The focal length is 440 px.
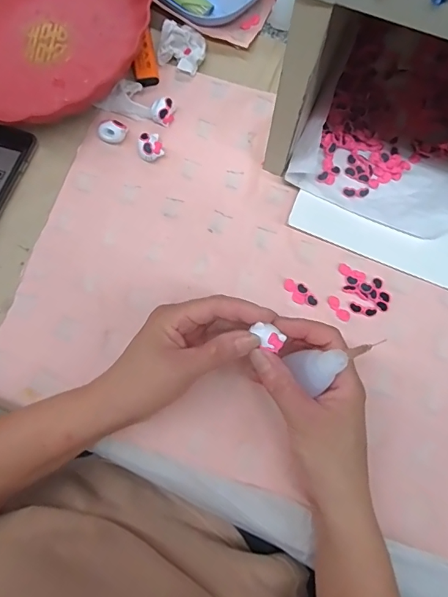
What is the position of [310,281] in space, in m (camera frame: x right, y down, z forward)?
(0.079, -0.019, 0.401)

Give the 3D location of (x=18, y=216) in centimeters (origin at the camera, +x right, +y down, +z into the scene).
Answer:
(-19.5, -8.1, 41.3)

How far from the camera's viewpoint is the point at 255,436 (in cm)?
38.6

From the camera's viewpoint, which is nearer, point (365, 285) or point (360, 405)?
point (360, 405)

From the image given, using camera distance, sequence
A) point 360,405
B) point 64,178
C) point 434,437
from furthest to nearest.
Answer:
point 64,178, point 434,437, point 360,405

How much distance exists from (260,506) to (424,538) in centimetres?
12.7

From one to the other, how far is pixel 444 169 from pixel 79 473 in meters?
0.43

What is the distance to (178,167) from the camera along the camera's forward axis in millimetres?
421

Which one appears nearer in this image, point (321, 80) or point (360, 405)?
point (360, 405)

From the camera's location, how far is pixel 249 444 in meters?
0.39

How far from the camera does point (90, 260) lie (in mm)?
404

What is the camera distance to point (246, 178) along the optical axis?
414 mm

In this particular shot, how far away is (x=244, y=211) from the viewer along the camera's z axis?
1.352ft

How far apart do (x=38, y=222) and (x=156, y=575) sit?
0.970 feet

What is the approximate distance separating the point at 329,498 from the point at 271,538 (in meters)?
0.09

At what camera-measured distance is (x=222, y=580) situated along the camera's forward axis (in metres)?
0.33

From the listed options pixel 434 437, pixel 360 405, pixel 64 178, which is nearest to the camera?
pixel 360 405

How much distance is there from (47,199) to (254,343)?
0.25m

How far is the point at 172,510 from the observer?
1.227 feet

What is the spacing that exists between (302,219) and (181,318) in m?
0.15

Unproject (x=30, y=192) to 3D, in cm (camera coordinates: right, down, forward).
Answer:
(-18.6, -10.4, 41.7)

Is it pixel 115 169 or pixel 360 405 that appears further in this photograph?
pixel 115 169

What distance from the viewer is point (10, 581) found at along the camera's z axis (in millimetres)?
266
